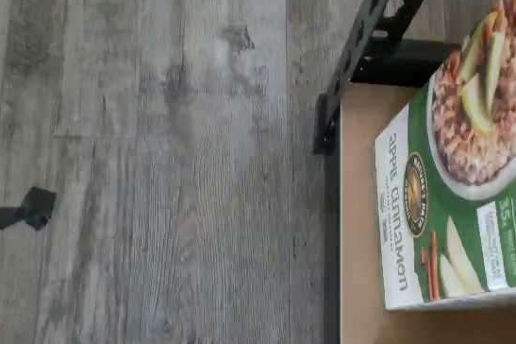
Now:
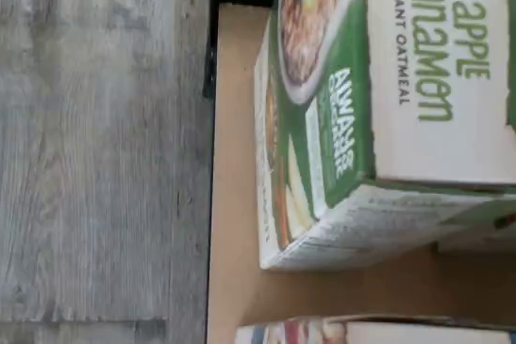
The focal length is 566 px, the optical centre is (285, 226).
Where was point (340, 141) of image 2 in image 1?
out of view
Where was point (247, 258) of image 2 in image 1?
[372, 300]
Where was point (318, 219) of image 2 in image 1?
[490, 291]
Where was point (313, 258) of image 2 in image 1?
[447, 307]
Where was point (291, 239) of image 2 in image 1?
[444, 296]
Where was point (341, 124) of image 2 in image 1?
out of view
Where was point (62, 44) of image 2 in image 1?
[193, 110]
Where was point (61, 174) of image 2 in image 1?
[197, 222]
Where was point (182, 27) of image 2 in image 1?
[293, 92]
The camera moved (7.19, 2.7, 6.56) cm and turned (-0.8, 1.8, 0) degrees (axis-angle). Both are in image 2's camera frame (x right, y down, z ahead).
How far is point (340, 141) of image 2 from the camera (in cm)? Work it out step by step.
In image 1: out of view, so can't triangulate
Estimated depth ~ 15.6 cm
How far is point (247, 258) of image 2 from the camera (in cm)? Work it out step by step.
In image 1: (372, 300)
Lens distortion: small
Corrected for the turn = (372, 300) rotated by (0.8, -1.8, 0) degrees = (354, 292)
Parallax in x = 354 - 247 = 107 px
Pixels from centre = 354 - 285 = 69 px
Depth = (focal length * move right - pixels from centre * move ahead) / parallax = (566 * 7.19 - 69 * 6.56) / 107 = (4069.54 - 452.64) / 107 = 3616.9 / 107 = 33.8 cm
